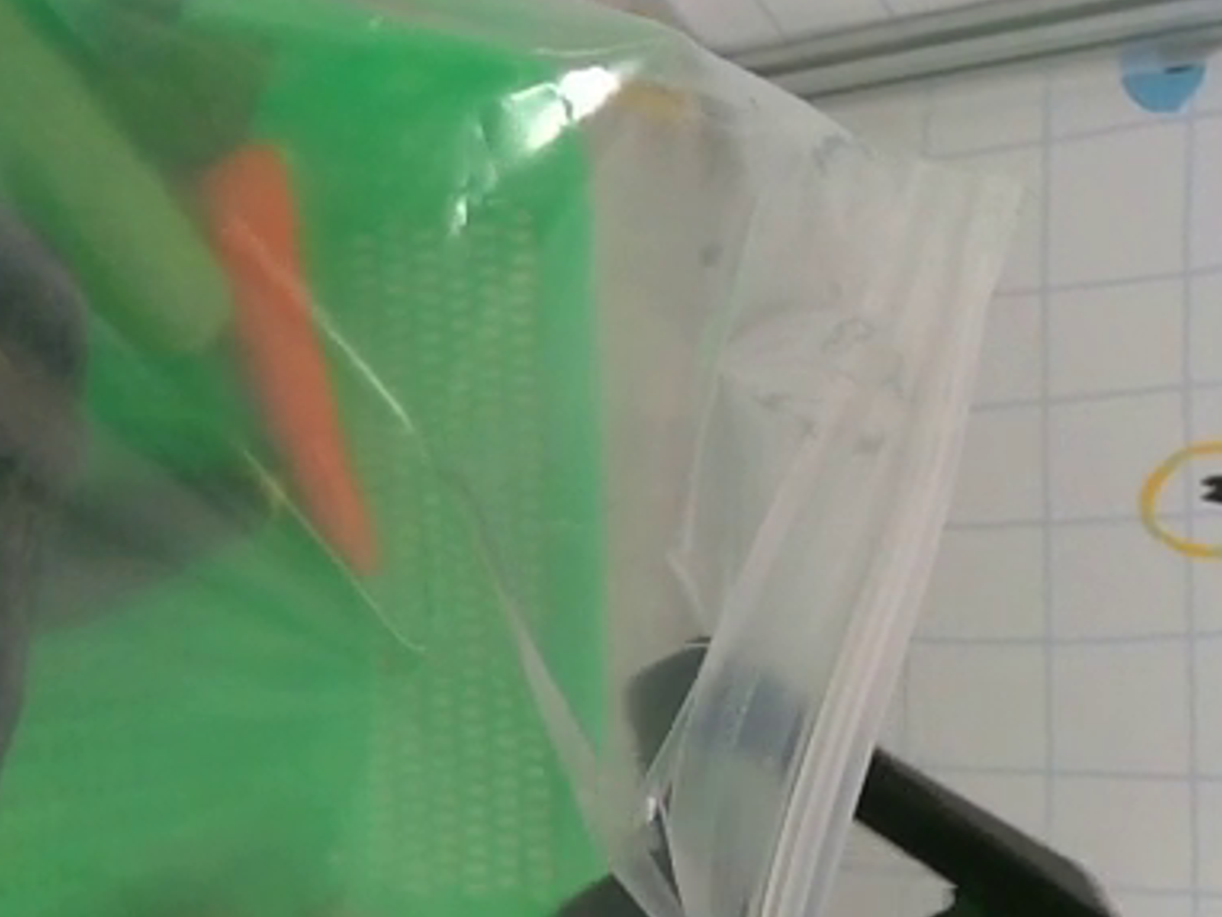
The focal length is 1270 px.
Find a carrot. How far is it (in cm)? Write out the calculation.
Location: (252, 210)
Opposite edges: (236, 150), (331, 547)
Apparent size = sqrt((331 - 236)**2 + (547 - 150)**2) = 408 px
Physical size ~ 12.1 cm
Depth = focal length * physical size / apparent size = 1270 * 12.1 / 408 = 37.7 cm
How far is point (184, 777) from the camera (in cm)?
36.3
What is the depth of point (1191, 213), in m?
0.733
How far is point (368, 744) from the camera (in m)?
0.406
